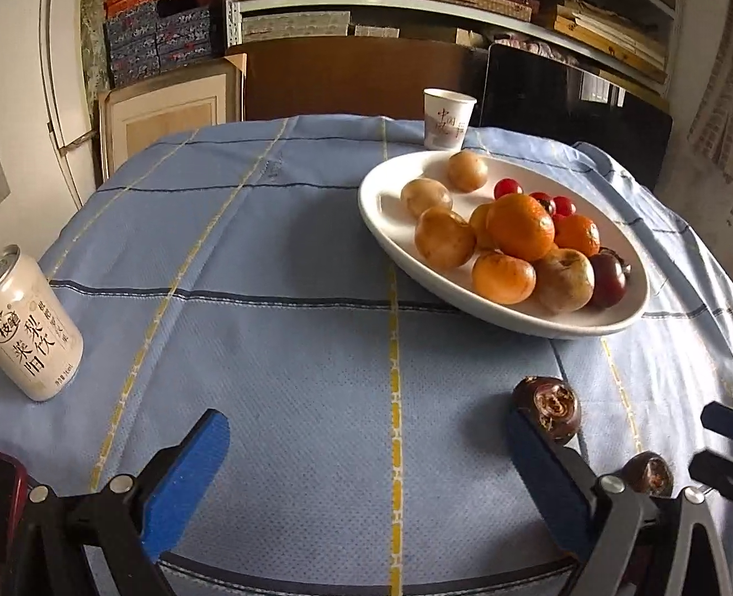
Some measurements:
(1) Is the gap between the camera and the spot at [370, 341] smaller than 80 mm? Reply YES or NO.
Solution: NO
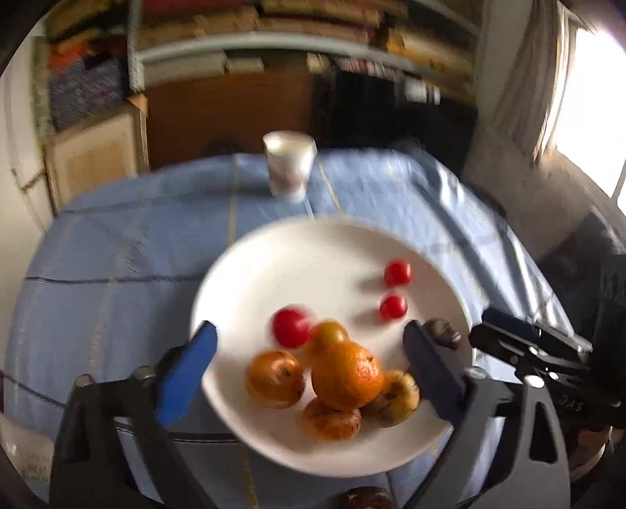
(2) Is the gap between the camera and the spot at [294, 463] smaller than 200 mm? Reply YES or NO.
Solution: YES
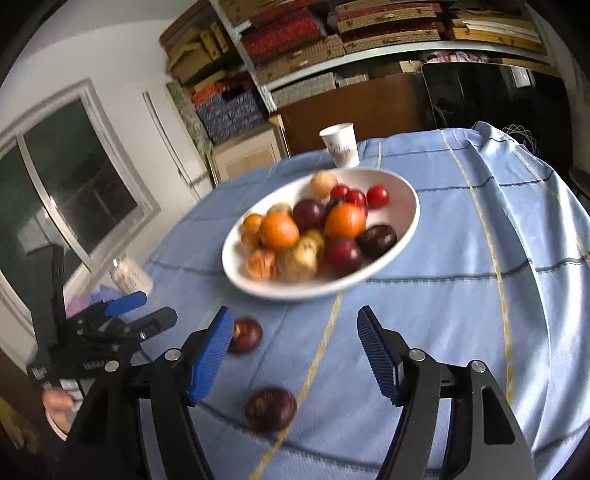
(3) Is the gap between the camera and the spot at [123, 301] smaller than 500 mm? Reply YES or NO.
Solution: YES
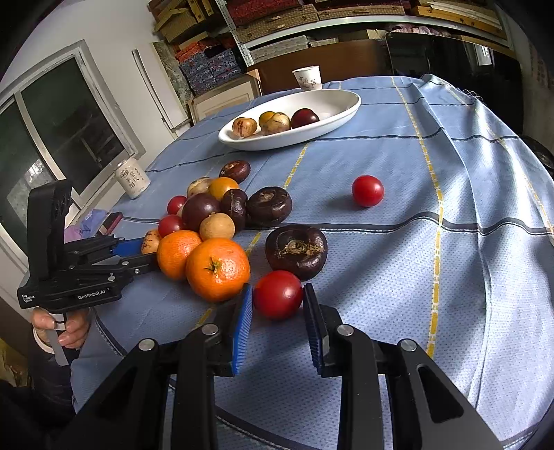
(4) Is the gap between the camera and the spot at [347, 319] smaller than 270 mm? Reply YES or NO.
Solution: YES
